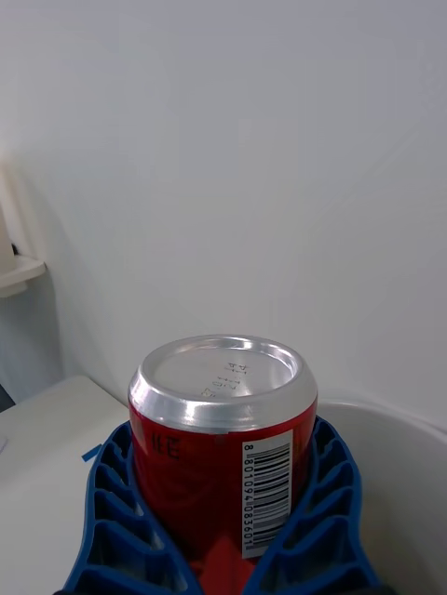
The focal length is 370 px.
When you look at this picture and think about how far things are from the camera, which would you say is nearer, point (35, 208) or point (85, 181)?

Point (85, 181).

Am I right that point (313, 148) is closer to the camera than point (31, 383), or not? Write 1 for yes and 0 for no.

1

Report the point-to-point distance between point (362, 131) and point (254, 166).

9.3cm.

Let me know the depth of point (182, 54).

31.0cm.

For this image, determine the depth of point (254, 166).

29.5cm.

